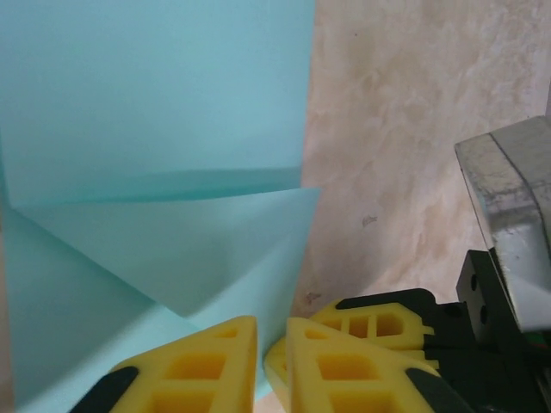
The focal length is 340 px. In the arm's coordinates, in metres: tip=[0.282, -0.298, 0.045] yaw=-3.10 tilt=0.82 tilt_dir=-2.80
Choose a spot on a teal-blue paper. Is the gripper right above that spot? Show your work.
Teal-blue paper: pixel (157, 215)
Spot straight below the gripper: (210, 297)
Error right in the image ≈ -0.016 m
Error up in the image ≈ 0.032 m
Image right, in the arm's axes = (cos(yaw), sin(yaw)) = (cos(-3.10), sin(-3.10)) = (-0.999, -0.042)
Image up, in the arm's axes = (-sin(yaw), cos(yaw)) = (0.042, -0.999)
Move = error right × image right + error up × image up = -0.016 × (-0.999, -0.042) + 0.032 × (0.042, -0.999) = (0.017, -0.031) m
Goal = tip + move = (0.282, -0.298) + (0.017, -0.031) = (0.299, -0.329) m
Length of the move = √(0.017² + (-0.031)²) = 0.035 m
Lined up (within 0.02 m)? 0.035 ≥ 0.02, so no
